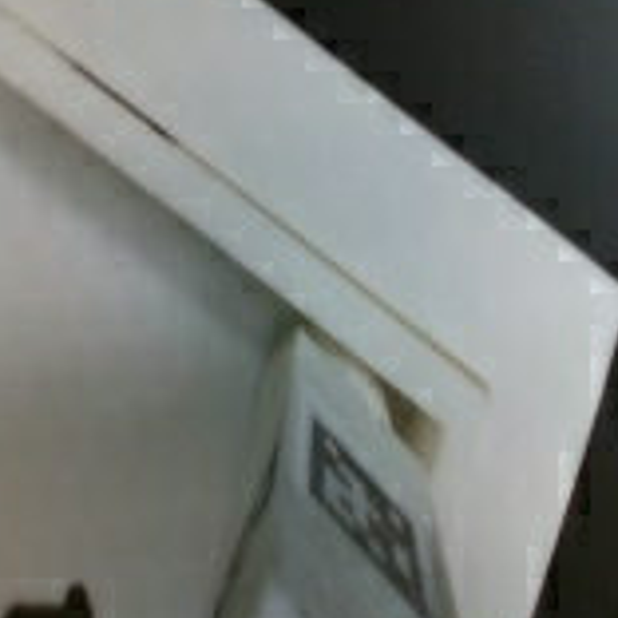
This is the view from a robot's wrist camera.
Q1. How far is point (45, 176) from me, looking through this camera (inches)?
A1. 6in

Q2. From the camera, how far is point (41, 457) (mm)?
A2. 159mm

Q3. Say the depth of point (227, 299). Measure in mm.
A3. 152mm

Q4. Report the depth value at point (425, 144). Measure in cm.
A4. 12cm

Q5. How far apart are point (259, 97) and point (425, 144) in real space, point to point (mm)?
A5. 33mm

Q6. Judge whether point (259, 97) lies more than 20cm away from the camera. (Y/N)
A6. N

